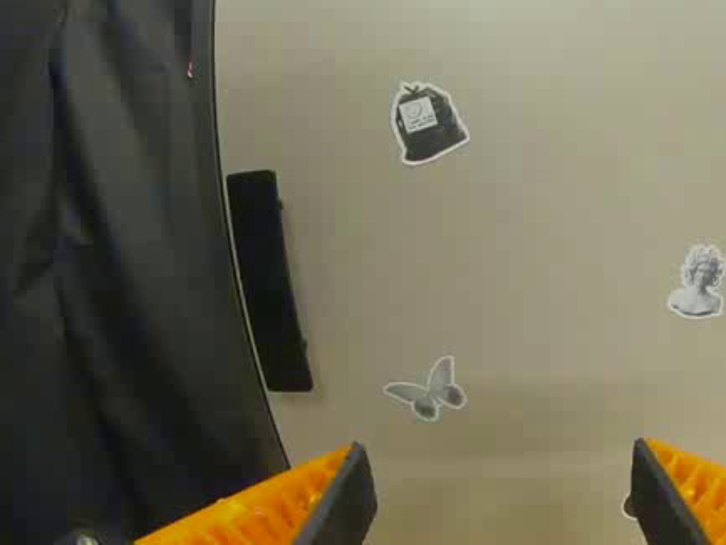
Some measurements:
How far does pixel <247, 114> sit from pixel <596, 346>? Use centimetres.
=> Approx. 28.2 cm
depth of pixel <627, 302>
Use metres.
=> Approx. 0.311 m
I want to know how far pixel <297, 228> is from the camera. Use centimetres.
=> Approx. 35.2 cm
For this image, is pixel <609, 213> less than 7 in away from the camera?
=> No
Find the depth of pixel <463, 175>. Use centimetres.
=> Approx. 31.9 cm
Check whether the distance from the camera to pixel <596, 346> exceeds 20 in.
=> No
